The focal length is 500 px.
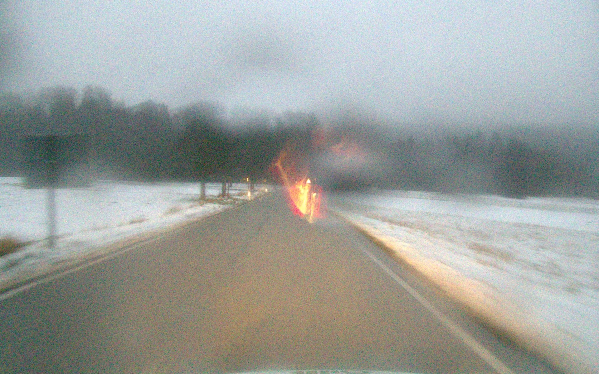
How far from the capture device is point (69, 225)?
63.8ft

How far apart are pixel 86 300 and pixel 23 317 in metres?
0.97

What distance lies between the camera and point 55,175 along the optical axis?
14.5 m

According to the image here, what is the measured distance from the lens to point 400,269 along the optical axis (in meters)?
9.61

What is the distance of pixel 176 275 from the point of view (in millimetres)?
8708

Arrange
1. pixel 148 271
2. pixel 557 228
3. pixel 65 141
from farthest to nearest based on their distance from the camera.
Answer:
pixel 557 228 → pixel 65 141 → pixel 148 271

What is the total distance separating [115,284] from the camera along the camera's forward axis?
7.88m

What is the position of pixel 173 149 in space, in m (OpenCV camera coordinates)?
(-10.63, -2.66, 41.00)

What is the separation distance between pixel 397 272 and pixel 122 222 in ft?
54.0

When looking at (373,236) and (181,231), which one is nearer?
(373,236)

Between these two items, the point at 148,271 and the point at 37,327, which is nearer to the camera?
the point at 37,327

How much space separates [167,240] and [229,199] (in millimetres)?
36937

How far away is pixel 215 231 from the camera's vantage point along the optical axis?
1673 centimetres

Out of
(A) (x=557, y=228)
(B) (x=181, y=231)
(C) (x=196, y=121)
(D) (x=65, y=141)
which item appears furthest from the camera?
(C) (x=196, y=121)

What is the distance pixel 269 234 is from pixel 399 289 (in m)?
8.56

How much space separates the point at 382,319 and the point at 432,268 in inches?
145

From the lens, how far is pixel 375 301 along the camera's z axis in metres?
6.95

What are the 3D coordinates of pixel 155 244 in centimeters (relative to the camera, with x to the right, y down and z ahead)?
(-398, 154, 1346)

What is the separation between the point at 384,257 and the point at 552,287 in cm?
340

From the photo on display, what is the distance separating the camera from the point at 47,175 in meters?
14.5

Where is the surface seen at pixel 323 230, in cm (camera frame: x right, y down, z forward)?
(69, 158, 1784)

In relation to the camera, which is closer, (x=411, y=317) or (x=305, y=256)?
(x=411, y=317)

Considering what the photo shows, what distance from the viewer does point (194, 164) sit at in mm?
43350
